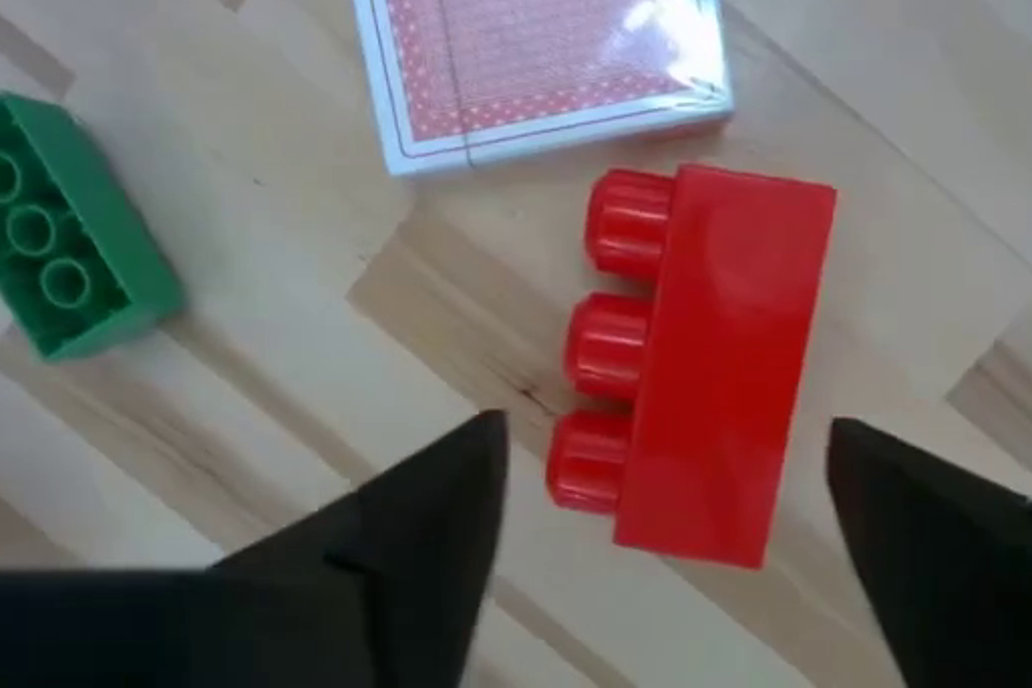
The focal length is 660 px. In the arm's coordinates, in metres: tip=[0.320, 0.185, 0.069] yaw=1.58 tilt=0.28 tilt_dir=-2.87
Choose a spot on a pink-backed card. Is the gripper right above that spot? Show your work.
Pink-backed card: pixel (538, 55)
Spot straight below the gripper: (667, 386)
Error right in the picture ~ -0.033 m
Error up in the picture ~ 0.081 m
Picture right, in the arm's axes = (cos(yaw), sin(yaw)) = (cos(1.58), sin(1.58)) = (-0.009, 1.000)
Picture up, in the arm's axes = (-sin(yaw), cos(yaw)) = (-1.000, -0.009)
Move = error right * picture right + error up * picture up = -0.033 * (-0.009, 1.000) + 0.081 * (-1.000, -0.009) = (-0.081, -0.034) m
New position = tip + move = (0.320, 0.185) + (-0.081, -0.034) = (0.239, 0.151) m
Length of the move = sqrt((-0.081)**2 + (-0.034)**2) = 0.088 m
Lined up (within 0.02 m)? 0.088 >= 0.02, so no
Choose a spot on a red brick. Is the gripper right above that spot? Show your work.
Red brick: pixel (699, 367)
Spot straight below the gripper: (667, 386)
Error right in the picture ~ 0.007 m
Error up in the picture ~ 0.005 m
Picture right, in the arm's axes = (cos(yaw), sin(yaw)) = (cos(1.58), sin(1.58)) = (-0.009, 1.000)
Picture up, in the arm's axes = (-sin(yaw), cos(yaw)) = (-1.000, -0.009)
Move = error right * picture right + error up * picture up = 0.007 * (-0.009, 1.000) + 0.005 * (-1.000, -0.009) = (-0.005, 0.007) m
New position = tip + move = (0.320, 0.185) + (-0.005, 0.007) = (0.315, 0.192) m
Length of the move = sqrt((-0.005)**2 + 0.007**2) = 0.009 m
Lined up (within 0.02 m)? 0.009 < 0.02, so yes
